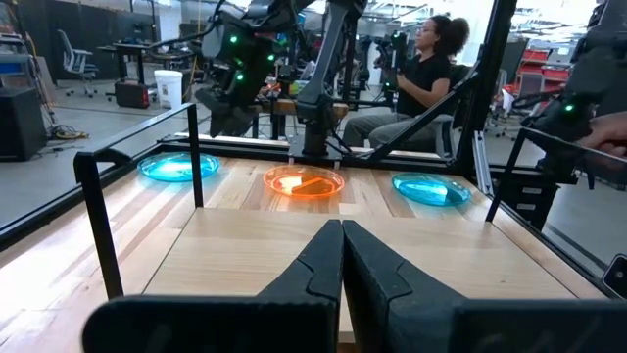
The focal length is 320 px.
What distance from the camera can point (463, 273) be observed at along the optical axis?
1.086ft

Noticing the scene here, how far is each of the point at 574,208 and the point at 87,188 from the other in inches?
147.96

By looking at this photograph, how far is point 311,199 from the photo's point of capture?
591 mm

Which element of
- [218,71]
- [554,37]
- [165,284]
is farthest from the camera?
[554,37]

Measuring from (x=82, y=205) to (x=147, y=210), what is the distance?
3.92 inches

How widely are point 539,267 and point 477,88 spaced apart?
49.8 cm

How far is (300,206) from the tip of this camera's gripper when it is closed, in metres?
0.453

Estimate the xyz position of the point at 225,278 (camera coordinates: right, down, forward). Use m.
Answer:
(-0.083, 0.092, 0.291)

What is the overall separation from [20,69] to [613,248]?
225.65 inches

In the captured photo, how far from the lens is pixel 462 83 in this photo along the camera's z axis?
723 mm

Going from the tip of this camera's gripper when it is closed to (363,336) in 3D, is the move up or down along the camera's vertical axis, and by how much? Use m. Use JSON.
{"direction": "down", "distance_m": 0.019}

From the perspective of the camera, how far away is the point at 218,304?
3.5 centimetres

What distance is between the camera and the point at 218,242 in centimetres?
34.6

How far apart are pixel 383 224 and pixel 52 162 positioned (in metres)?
3.589

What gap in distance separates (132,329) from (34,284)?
414 mm

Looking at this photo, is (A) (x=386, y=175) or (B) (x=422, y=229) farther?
(A) (x=386, y=175)

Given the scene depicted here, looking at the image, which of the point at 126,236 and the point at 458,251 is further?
the point at 126,236

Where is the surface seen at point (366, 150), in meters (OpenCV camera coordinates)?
(0.139, -0.077, 0.859)

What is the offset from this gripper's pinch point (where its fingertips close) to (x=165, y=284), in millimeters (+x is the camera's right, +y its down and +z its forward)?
(-142, 74, 167)

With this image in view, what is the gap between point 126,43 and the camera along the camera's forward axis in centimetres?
459.4

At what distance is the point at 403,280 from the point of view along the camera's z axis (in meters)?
0.064

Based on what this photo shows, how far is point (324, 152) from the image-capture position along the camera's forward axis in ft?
2.549

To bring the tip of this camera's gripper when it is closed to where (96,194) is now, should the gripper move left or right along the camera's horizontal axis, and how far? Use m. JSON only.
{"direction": "left", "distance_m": 0.146}

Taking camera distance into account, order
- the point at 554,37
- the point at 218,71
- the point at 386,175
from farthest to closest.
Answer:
the point at 554,37
the point at 386,175
the point at 218,71

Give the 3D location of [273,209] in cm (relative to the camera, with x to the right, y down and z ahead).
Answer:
(-7.1, 5.1, 53.9)

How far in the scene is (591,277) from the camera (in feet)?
1.324

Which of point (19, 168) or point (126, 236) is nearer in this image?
point (126, 236)
